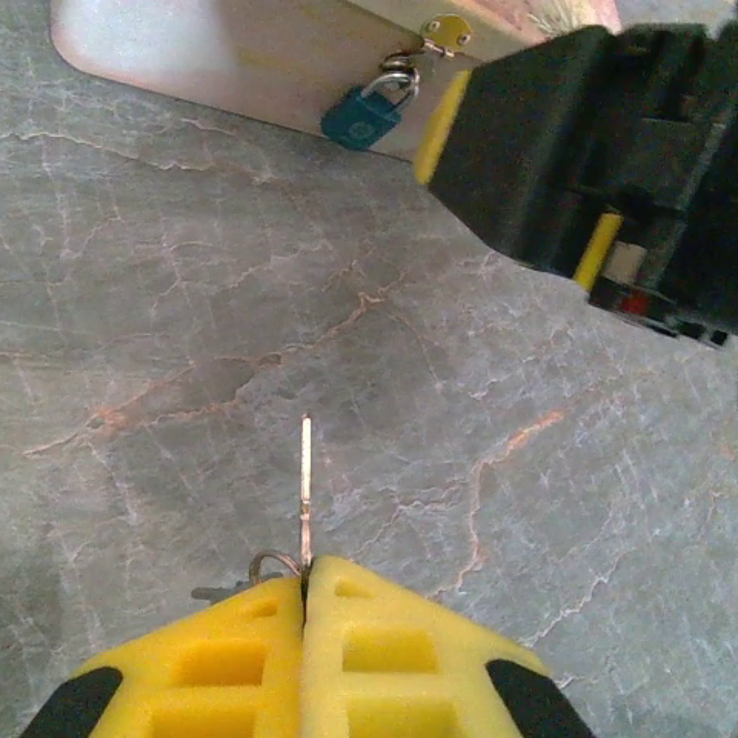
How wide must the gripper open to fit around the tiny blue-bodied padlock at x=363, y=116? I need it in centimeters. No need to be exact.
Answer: It's about 2 cm across.
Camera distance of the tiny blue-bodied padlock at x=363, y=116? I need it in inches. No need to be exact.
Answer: Looks like 10 in.
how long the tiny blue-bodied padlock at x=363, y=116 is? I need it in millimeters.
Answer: It measures roughly 45 mm.
